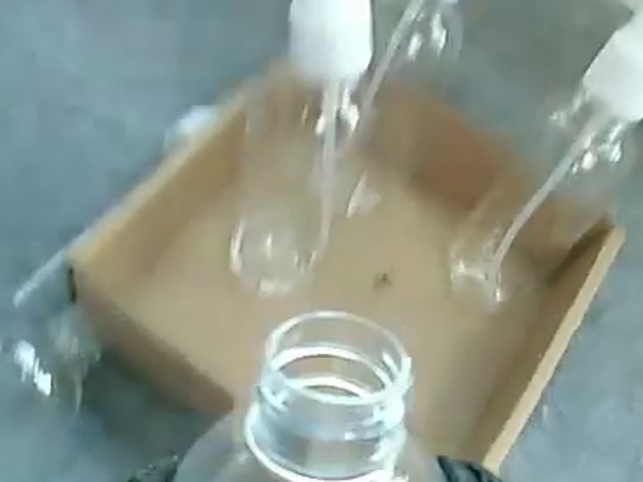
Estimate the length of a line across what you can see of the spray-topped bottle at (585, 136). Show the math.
Physical size ~ 3.2 cm
Opposite edges: (552, 110), (628, 170)
Size in pixels = sqrt((628 - 552)**2 + (170 - 110)**2) = 97 px
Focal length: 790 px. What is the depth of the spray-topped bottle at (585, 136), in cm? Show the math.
Depth = focal length * physical size / size in pixels = 790 * 3.2 / 97 = 26.1 cm
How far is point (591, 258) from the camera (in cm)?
31.4
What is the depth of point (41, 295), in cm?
29.3
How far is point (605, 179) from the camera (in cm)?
26.3
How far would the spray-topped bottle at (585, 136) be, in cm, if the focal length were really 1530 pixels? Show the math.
Depth = focal length * physical size / size in pixels = 1530 * 3.2 / 97 = 50.5 cm
